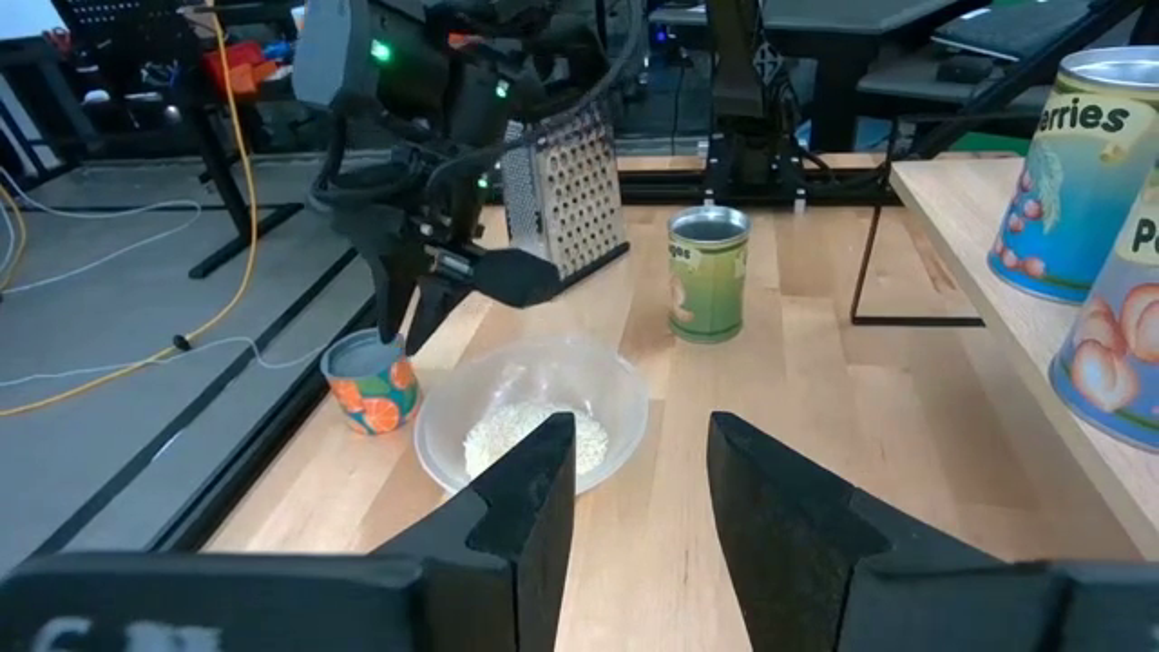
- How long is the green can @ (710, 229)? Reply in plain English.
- The actual length of the green can @ (710, 229) is close to 0.11 m.
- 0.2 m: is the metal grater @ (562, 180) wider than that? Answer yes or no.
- No.
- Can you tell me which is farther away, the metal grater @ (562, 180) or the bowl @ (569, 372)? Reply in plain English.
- Looking at the metal grater @ (562, 180) and the bowl @ (569, 372), the one further back is the metal grater.
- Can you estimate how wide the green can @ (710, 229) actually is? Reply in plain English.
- The span of the green can @ (710, 229) from edge to edge is 0.06 m.
